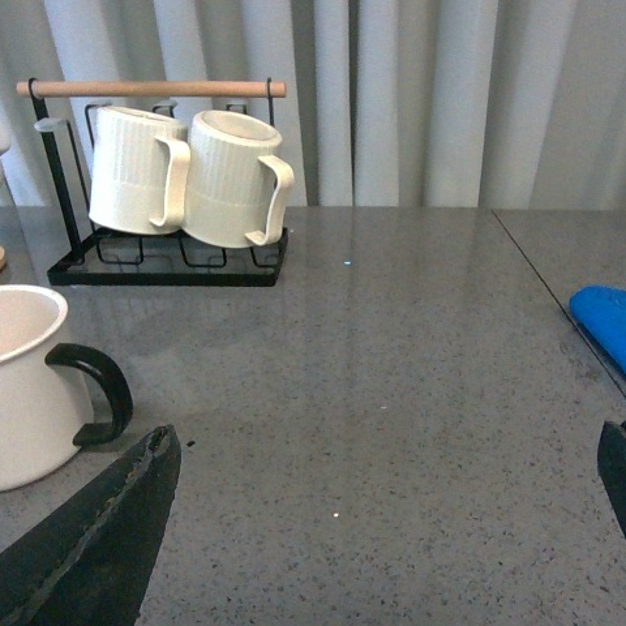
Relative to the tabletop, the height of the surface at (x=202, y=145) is 0.140 m.
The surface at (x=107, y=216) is 0.078 m above the tabletop.
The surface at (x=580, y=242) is 0.000 m above the tabletop.
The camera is 0.231 m above the tabletop.
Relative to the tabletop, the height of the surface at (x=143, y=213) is 0.080 m.
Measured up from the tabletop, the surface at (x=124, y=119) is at 0.158 m.
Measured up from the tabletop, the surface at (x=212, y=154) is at 0.133 m.
